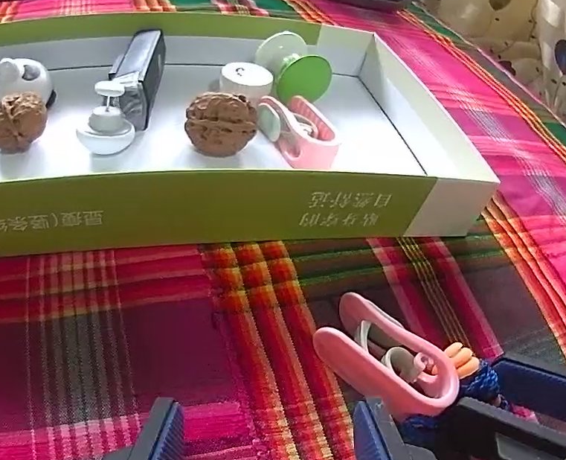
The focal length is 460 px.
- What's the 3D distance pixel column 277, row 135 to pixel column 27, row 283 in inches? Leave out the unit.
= 5.1
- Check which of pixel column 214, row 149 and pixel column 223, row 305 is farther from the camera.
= pixel column 214, row 149
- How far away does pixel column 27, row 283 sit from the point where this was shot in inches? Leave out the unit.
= 5.5
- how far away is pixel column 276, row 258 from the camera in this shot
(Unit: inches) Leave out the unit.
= 6.7
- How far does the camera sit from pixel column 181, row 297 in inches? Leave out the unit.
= 5.9
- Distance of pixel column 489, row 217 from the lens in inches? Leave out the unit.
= 8.8
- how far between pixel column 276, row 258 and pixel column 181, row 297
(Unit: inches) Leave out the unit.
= 1.5
